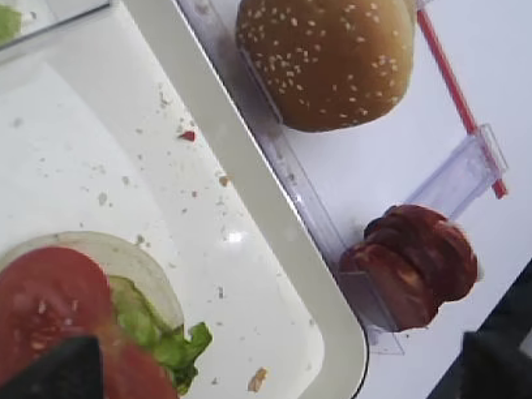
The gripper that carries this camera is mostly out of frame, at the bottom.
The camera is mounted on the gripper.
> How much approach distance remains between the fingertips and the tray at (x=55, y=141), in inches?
6.5 in forward.
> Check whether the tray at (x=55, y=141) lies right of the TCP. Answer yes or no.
no
